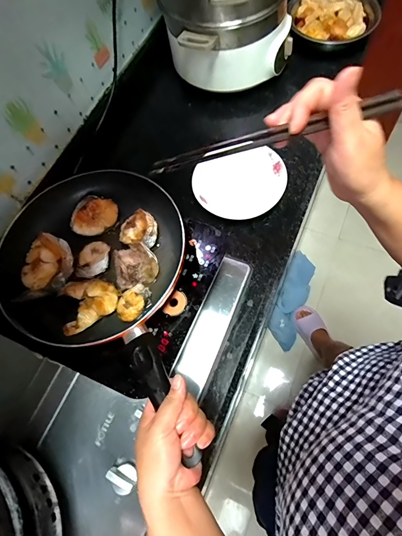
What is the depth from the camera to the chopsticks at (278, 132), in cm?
29.5
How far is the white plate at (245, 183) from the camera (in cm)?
66.4
